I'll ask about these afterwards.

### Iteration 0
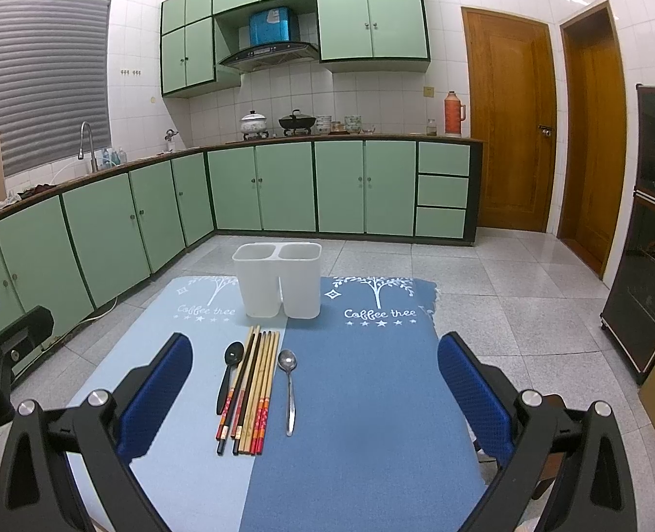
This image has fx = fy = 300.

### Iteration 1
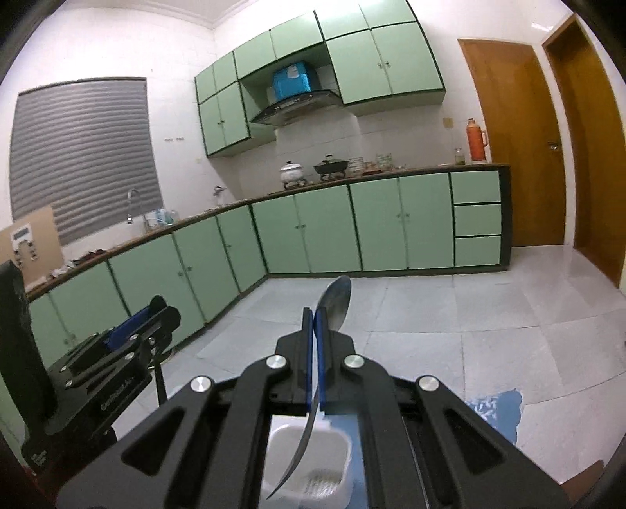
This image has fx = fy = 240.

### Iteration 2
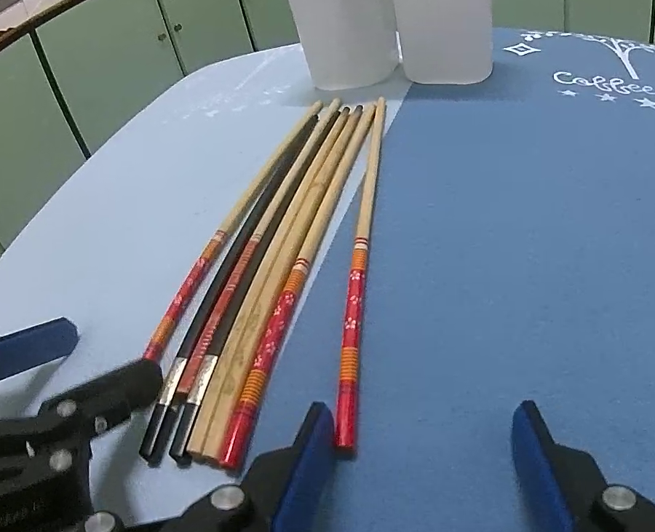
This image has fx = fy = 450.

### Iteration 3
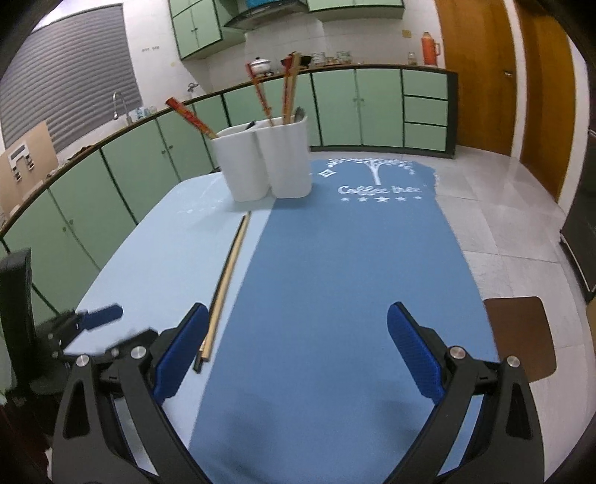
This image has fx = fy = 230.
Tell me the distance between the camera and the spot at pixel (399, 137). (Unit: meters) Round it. I'd estimate 1.6 m.
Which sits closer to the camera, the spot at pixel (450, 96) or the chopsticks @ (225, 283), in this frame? The chopsticks @ (225, 283) are closer.
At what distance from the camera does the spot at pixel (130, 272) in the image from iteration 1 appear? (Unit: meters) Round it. About 1.1 m from the camera.
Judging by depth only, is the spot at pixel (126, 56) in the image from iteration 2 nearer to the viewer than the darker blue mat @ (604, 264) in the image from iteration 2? No.
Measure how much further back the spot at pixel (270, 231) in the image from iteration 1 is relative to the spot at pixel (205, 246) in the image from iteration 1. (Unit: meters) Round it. Around 0.5 m, I think.
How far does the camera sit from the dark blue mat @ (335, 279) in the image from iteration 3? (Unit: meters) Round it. The camera is 0.2 m from the dark blue mat @ (335, 279) in the image from iteration 3.
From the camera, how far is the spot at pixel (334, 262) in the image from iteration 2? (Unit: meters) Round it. 0.2 m from the camera.
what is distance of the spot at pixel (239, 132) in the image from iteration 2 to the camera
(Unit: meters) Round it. Its depth is about 0.3 m.
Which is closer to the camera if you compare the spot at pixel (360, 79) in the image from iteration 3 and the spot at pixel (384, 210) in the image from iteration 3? It's the spot at pixel (384, 210) in the image from iteration 3.
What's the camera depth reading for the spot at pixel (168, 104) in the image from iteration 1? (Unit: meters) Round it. It's 1.7 m away.
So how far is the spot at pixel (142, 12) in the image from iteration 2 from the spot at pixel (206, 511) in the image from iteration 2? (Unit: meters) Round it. That's roughly 1.7 m.
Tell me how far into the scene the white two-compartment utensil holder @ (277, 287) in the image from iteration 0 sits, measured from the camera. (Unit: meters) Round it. I'd say 0.5 m.
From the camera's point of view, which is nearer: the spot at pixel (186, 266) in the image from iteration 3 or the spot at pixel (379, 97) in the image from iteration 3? The spot at pixel (186, 266) in the image from iteration 3 is nearer.
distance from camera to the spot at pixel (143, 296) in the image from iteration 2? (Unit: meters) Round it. The depth is 0.2 m.
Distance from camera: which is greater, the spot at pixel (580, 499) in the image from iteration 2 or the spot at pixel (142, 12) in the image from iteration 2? My answer is the spot at pixel (142, 12) in the image from iteration 2.
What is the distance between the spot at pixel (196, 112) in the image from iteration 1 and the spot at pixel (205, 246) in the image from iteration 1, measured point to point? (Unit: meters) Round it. 1.6 m
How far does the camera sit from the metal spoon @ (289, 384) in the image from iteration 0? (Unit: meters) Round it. Estimated at 0.4 m.
